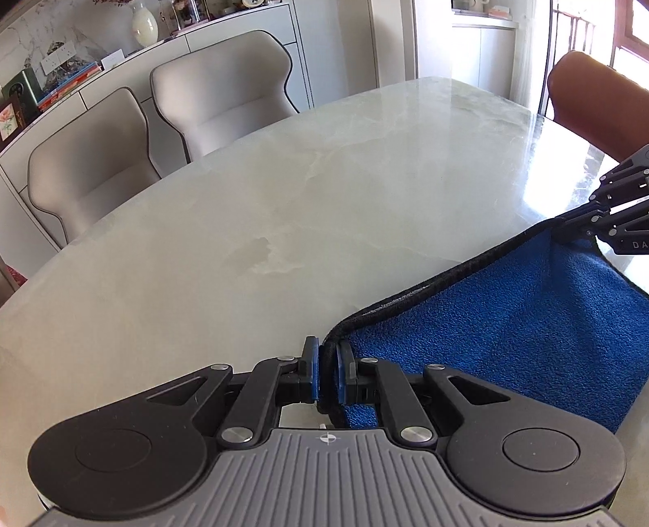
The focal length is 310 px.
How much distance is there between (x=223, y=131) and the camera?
888 mm

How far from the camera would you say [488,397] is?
7.1 cm

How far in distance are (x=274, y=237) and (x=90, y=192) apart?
83.9 cm

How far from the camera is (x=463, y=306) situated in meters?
0.201

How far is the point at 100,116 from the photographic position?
0.640 meters

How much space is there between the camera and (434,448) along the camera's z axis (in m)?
0.055

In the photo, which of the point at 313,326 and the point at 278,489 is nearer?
the point at 278,489

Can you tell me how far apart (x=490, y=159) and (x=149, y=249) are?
0.423m

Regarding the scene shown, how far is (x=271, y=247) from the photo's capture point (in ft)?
0.913

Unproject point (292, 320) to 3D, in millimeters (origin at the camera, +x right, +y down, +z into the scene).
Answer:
(-24, 43, 226)

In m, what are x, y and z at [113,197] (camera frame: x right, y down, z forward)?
(-0.658, -0.214, 0.773)

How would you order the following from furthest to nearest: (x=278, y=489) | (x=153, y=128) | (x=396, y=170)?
1. (x=153, y=128)
2. (x=396, y=170)
3. (x=278, y=489)

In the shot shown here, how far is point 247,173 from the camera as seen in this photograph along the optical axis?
0.370 metres

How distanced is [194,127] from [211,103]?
9.2cm

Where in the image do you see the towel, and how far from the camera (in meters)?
(509, 325), 0.185 meters

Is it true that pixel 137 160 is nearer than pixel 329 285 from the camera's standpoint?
No

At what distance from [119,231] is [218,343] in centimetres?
25.5

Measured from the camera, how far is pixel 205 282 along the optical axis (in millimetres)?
263
